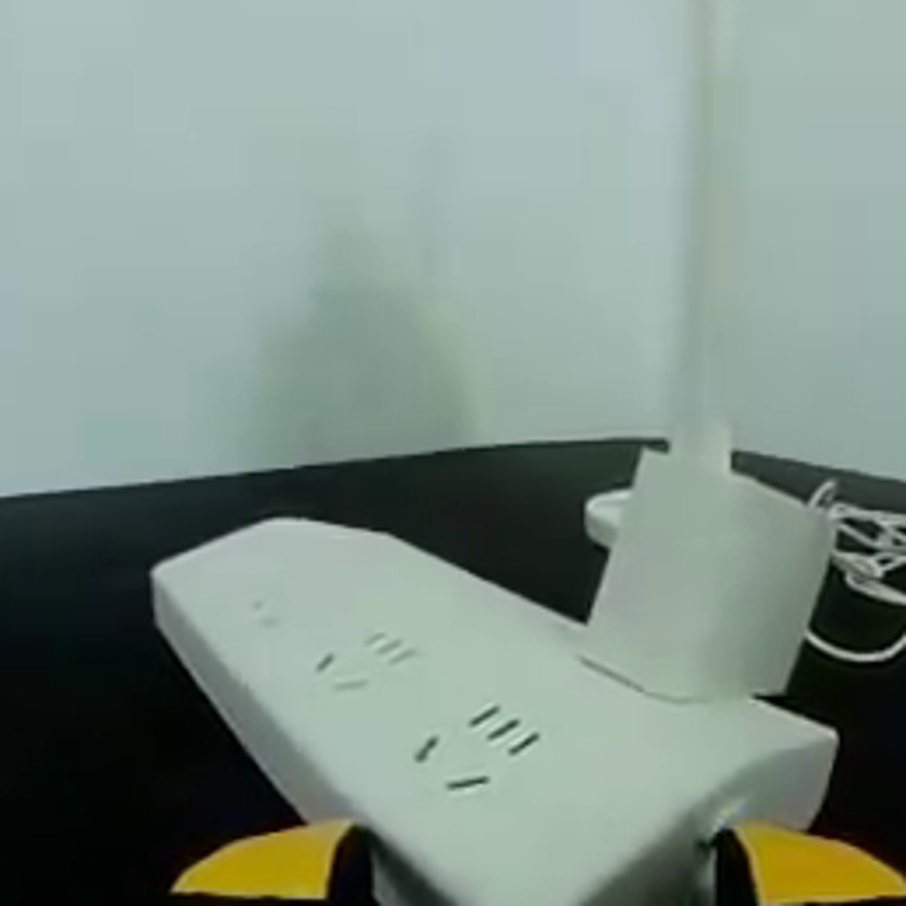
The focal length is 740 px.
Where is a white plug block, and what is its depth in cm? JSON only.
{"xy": [715, 571], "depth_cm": 16.2}
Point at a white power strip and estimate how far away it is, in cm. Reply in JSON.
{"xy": [421, 704], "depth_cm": 15.7}
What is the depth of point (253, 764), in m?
0.179
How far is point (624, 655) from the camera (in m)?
0.168
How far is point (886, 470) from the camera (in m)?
0.769
